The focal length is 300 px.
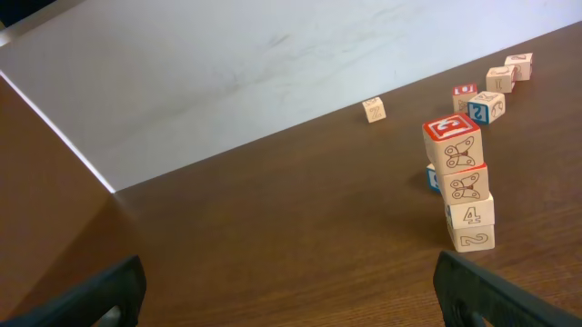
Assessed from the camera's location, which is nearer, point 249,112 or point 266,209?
point 266,209

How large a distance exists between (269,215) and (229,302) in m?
0.13

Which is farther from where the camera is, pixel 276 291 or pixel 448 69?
pixel 448 69

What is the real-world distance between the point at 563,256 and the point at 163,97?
64.2 centimetres

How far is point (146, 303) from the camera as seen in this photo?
1.180ft

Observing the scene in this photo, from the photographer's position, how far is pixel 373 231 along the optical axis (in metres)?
0.32

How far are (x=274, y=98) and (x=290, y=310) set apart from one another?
42.6 centimetres

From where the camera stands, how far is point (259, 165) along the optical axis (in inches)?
21.31

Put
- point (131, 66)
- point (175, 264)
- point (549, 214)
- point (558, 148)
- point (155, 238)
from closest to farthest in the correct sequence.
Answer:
point (549, 214) < point (558, 148) < point (175, 264) < point (155, 238) < point (131, 66)

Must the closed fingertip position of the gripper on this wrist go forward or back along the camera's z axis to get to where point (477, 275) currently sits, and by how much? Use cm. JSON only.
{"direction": "back", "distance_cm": 2.0}

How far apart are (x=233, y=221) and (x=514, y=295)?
39.2cm

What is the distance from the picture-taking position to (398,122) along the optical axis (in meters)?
0.48

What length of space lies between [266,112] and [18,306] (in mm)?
533

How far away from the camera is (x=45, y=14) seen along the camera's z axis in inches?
21.01

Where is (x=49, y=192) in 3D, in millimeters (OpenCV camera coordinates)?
(-494, 57, 594)

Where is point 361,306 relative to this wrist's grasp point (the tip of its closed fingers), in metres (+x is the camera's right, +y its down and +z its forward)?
(0.061, 0.089, 0.158)

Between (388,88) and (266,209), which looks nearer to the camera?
(266,209)

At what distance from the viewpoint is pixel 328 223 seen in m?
0.35

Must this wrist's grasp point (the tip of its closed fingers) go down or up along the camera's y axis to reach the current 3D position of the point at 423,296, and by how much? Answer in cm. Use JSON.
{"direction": "down", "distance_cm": 7.5}

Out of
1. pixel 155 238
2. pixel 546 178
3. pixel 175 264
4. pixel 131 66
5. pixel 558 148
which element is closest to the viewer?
pixel 546 178

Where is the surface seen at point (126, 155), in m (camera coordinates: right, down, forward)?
(-0.382, -0.019, 0.679)

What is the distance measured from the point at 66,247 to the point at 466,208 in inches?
27.11

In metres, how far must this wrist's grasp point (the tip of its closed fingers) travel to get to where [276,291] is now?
0.23

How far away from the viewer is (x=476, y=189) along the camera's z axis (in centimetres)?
22.2

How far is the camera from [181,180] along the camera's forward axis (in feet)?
2.06

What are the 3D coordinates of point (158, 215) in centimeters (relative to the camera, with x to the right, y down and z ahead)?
(-24.2, 9.4, 53.5)

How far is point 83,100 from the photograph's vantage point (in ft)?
2.01
